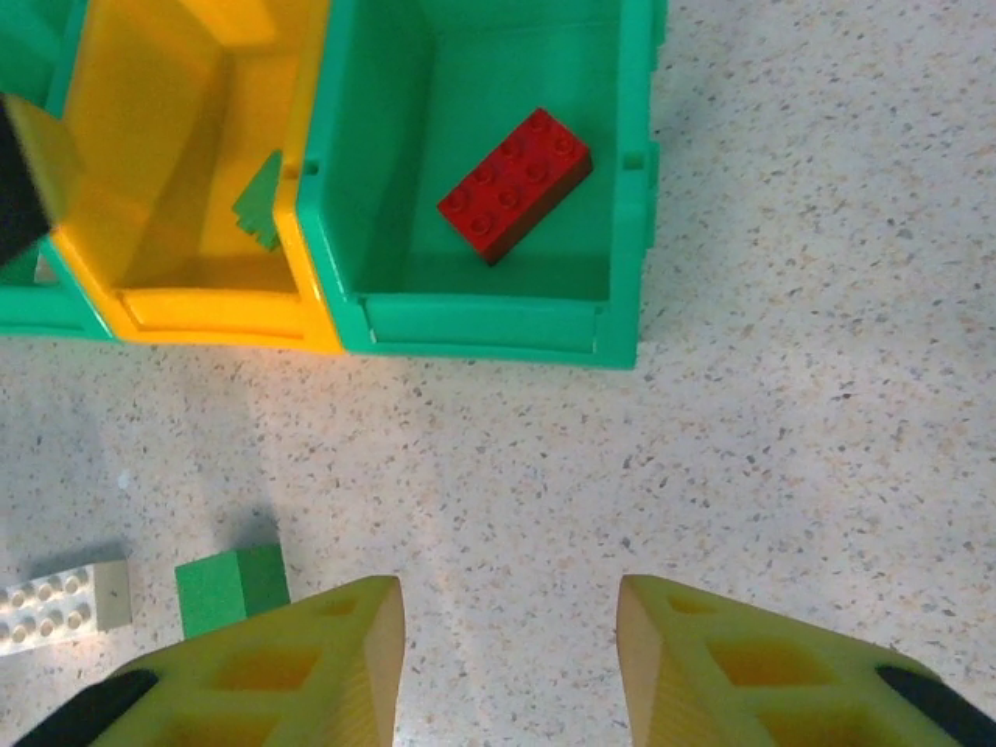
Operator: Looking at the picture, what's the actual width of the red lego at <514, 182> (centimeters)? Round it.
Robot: Roughly 4 centimeters
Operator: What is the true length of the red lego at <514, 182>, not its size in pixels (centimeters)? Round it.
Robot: Roughly 6 centimeters
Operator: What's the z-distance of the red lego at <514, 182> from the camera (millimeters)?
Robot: Roughly 260 millimeters
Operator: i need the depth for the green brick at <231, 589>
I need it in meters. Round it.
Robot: Roughly 0.25 meters
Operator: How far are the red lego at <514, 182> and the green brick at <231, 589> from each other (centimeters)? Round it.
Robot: Roughly 21 centimeters
